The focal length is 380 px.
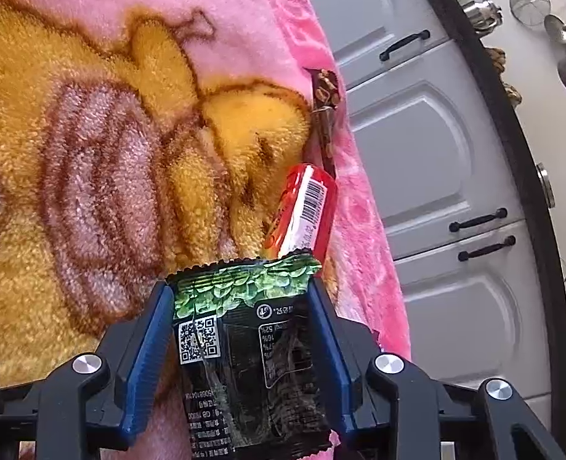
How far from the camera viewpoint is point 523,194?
0.63 metres

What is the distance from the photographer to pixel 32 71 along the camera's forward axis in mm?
104

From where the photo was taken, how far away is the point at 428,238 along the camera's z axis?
76.7cm

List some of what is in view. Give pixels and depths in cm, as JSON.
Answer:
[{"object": "black-and-green snack packet", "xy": [252, 366], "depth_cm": 11.0}]

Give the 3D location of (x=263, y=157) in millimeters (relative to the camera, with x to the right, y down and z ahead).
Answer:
(-9, -36, 190)

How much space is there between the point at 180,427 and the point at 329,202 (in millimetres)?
129

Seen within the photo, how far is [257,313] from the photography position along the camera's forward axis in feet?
0.38

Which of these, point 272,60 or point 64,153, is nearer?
point 64,153

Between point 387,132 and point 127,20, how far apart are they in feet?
2.34

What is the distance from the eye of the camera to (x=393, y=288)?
299 millimetres

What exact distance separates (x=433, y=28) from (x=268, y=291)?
2.579 feet

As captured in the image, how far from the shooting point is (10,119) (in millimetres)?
95

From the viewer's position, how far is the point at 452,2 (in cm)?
63.2

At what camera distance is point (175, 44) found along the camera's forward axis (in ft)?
0.56

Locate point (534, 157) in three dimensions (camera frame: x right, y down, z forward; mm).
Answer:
(851, -219, 1046)

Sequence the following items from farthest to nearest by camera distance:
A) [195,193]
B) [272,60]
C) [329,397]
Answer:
[272,60], [195,193], [329,397]

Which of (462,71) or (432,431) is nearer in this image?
(432,431)

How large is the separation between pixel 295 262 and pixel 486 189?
696mm
